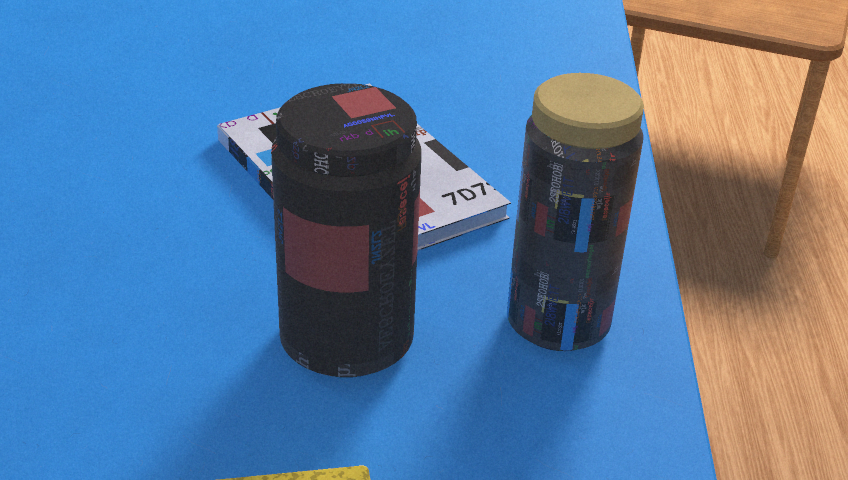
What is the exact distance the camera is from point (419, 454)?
1.979ft

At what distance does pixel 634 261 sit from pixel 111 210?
340 mm

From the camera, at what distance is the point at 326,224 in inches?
22.82

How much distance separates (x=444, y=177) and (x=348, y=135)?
22.5cm

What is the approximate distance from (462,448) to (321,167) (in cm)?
16.4

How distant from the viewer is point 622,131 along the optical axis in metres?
0.586

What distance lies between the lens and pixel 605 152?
59.1 cm

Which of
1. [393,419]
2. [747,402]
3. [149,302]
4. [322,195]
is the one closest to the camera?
[322,195]

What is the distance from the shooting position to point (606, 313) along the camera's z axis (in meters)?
0.661

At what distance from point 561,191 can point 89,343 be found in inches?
10.97

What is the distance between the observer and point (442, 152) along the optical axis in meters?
0.815

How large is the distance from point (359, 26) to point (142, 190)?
290 mm

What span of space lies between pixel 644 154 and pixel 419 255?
20.7 centimetres

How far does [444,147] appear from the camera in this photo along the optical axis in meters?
0.821

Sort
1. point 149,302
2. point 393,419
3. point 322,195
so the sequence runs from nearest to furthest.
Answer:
point 322,195 → point 393,419 → point 149,302

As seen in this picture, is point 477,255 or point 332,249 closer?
point 332,249

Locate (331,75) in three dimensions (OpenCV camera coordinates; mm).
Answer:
(-73, -130, 926)

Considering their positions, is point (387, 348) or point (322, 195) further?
point (387, 348)

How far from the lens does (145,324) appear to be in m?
0.677

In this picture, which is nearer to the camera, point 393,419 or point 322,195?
point 322,195

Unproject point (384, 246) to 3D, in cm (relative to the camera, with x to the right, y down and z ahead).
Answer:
(-2.0, 0.3, 59.4)

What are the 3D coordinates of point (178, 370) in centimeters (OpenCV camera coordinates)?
(-13.5, 7.2, 64.7)

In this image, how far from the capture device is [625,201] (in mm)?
616
